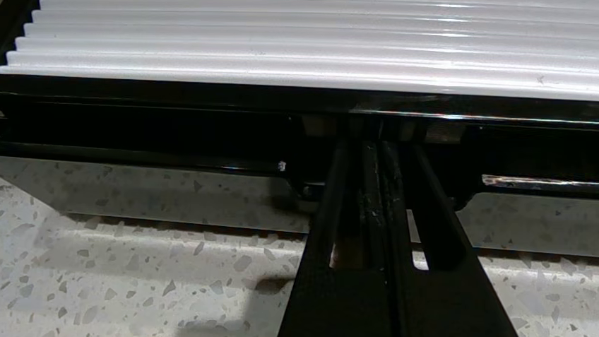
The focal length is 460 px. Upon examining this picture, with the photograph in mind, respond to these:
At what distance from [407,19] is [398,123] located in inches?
1.16

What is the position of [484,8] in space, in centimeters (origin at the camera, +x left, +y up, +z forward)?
(-4.6, 4.0, 11.0)

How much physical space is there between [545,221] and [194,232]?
0.367 feet

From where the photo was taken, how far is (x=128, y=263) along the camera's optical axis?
0.533 feet

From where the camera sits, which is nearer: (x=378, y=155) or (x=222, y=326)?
(x=378, y=155)

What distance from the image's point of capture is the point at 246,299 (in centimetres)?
15.2

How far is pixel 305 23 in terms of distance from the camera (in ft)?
0.376

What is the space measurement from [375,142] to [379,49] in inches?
0.88

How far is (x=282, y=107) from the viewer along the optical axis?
0.339ft

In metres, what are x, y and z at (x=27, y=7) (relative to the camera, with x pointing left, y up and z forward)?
(0.074, 0.044, 0.129)

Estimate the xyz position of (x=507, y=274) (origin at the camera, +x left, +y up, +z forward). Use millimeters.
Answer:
(-67, -34, 144)

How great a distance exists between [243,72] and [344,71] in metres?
0.024

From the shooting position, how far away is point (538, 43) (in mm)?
103

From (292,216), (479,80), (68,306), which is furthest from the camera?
(68,306)

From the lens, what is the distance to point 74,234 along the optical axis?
17.0cm

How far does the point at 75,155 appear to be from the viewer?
12.0 cm

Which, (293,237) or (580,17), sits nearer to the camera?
(580,17)

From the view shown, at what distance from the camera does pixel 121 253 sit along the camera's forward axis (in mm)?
164

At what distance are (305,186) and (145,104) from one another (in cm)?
4.3

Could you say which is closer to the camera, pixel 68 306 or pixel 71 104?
pixel 71 104

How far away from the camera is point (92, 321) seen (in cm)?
15.5

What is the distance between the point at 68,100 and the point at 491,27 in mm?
103

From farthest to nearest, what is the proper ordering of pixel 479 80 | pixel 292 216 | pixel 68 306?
pixel 68 306
pixel 292 216
pixel 479 80
